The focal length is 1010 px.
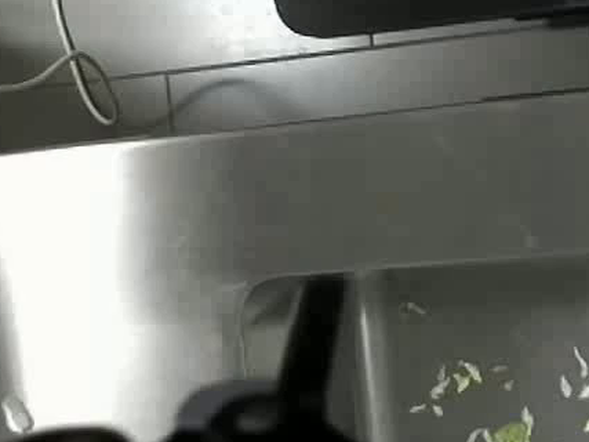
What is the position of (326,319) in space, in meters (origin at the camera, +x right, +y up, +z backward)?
(0.005, -0.014, -0.142)

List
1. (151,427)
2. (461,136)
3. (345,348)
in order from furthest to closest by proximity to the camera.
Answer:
(345,348)
(151,427)
(461,136)

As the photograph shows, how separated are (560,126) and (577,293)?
0.229 metres

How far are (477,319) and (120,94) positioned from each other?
926mm

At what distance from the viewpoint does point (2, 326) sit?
544mm

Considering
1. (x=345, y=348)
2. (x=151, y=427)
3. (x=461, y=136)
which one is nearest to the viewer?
(x=461, y=136)

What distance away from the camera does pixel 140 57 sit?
1.458 m

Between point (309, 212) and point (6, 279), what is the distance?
0.167 m

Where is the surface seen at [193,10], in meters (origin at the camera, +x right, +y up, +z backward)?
(-0.135, 0.291, -1.423)

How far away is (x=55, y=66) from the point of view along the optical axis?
4.824 feet

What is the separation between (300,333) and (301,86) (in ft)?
4.126

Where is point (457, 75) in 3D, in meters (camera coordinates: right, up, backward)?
(0.214, 0.191, -1.307)

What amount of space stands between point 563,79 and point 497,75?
3.39 inches

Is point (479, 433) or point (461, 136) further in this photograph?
point (479, 433)

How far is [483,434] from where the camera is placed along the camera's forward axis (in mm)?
666

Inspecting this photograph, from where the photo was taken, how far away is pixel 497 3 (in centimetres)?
46.1

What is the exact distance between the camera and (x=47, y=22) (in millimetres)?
1491

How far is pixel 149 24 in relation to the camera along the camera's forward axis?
144.7 centimetres

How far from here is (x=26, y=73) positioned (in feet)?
4.954

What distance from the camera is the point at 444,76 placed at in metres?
1.313

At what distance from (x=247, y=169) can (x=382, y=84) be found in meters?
0.882

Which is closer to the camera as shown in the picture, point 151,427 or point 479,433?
point 151,427
